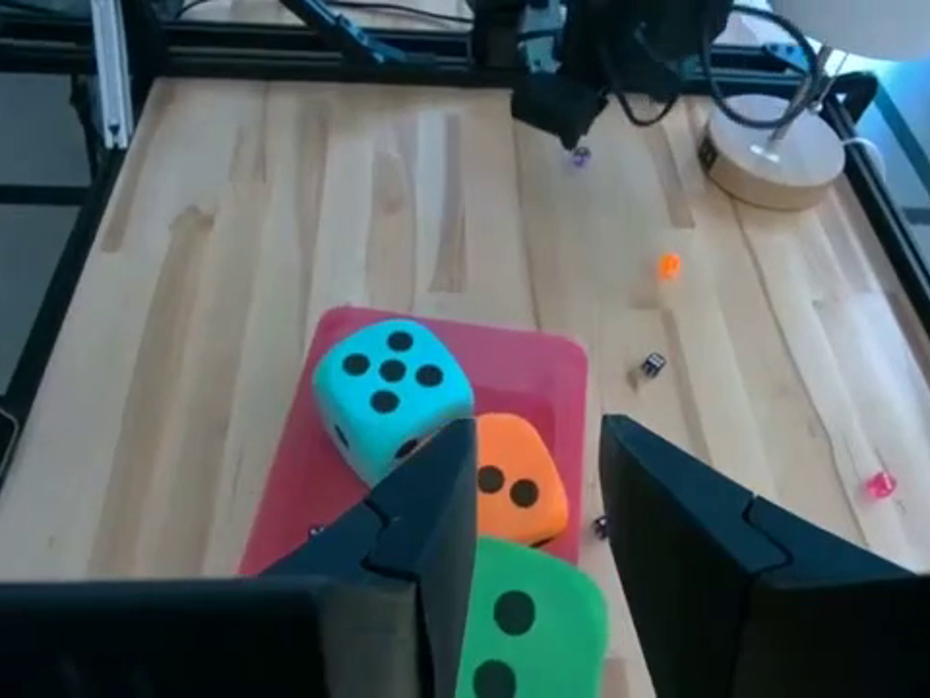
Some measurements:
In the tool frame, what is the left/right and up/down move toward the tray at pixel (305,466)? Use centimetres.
Left 14.0 centimetres, down 17.8 centimetres.
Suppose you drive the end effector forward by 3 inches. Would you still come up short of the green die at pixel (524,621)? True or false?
True.
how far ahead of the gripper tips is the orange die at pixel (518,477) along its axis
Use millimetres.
~220 millimetres.
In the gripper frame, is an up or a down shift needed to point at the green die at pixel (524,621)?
Down.
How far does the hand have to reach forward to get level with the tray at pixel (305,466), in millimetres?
~287 millimetres.
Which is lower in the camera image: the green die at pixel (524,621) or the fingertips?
The green die at pixel (524,621).
